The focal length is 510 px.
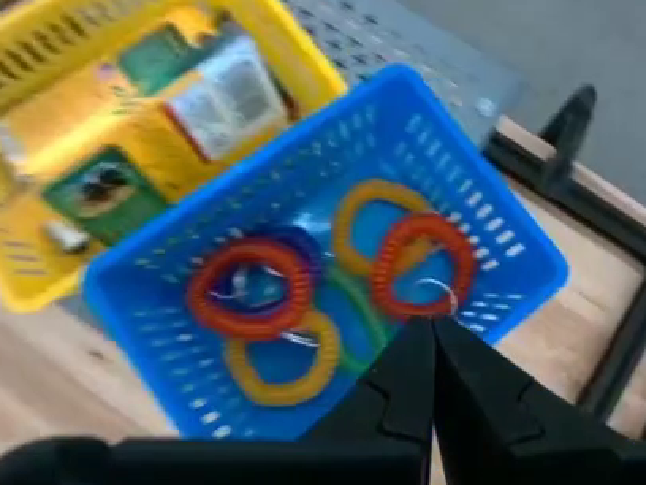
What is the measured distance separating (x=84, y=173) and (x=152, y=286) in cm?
5.3

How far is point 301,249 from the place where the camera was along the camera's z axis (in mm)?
245

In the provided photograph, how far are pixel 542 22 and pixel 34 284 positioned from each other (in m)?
1.517

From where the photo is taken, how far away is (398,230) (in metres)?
0.242

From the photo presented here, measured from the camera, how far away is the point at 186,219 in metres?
0.203

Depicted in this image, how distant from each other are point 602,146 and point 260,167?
1347mm

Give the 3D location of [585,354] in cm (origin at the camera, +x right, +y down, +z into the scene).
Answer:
(20.9, 8.9, 38.5)

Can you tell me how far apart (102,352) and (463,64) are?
331mm

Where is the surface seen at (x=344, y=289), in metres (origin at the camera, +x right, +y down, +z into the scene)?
(0.011, 0.023, 0.251)

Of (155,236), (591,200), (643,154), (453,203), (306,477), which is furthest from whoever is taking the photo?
(643,154)

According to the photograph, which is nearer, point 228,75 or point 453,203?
point 228,75

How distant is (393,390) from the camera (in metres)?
0.069

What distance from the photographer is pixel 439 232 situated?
24.0 centimetres

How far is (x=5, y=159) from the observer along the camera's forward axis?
0.809ft

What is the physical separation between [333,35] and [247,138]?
93 millimetres

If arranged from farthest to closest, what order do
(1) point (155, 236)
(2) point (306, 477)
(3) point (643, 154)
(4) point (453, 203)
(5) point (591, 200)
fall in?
(3) point (643, 154)
(5) point (591, 200)
(4) point (453, 203)
(1) point (155, 236)
(2) point (306, 477)

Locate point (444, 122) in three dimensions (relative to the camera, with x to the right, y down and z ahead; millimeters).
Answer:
(50, -49, 208)

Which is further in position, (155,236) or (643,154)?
(643,154)

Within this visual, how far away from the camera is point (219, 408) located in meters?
0.215

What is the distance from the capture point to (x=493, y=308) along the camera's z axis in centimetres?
21.8

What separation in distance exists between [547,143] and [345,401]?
1.439 feet

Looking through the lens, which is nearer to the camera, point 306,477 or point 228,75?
point 306,477

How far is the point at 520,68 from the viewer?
4.429 feet
